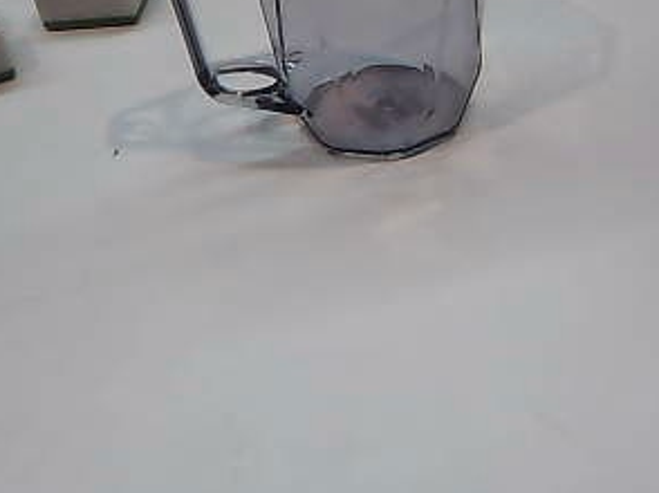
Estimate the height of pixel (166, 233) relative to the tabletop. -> Its height is 0.000 meters.
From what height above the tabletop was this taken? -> It's 0.204 meters up.
